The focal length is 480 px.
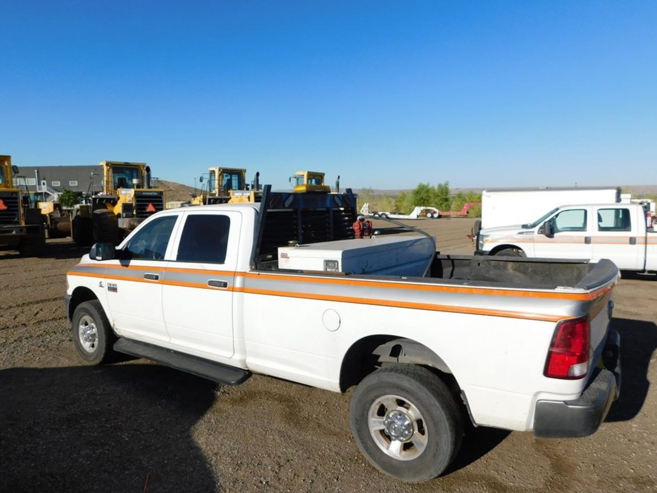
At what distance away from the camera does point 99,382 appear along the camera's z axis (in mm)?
5103

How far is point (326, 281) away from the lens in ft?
11.9

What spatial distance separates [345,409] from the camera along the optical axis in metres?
4.50

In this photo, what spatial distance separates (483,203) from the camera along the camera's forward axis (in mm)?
16053

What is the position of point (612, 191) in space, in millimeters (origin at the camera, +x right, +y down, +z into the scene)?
(8375, -1620, 14225)

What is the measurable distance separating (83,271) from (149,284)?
51.2 inches

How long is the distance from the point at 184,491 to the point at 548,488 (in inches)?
97.6

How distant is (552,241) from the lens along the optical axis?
11.2 m

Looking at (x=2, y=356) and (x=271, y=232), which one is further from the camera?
(x=2, y=356)

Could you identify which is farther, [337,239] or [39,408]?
[337,239]

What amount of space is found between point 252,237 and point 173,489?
204 centimetres

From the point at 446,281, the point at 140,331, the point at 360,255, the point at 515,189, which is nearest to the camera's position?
the point at 446,281

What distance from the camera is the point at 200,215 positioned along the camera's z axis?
186 inches

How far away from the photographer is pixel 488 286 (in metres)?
3.00

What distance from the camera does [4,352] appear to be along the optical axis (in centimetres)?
605

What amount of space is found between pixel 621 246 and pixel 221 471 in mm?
10455

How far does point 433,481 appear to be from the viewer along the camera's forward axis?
3.32m

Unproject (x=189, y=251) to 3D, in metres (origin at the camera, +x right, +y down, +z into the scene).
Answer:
(-1.36, 0.05, 4.68)

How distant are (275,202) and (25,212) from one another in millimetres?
13881

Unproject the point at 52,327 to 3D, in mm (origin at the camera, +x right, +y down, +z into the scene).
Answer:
(-4163, 1226, 7185)

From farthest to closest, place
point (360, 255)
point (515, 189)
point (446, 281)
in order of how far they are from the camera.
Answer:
point (515, 189) → point (360, 255) → point (446, 281)

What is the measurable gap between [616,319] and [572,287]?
5.63 metres
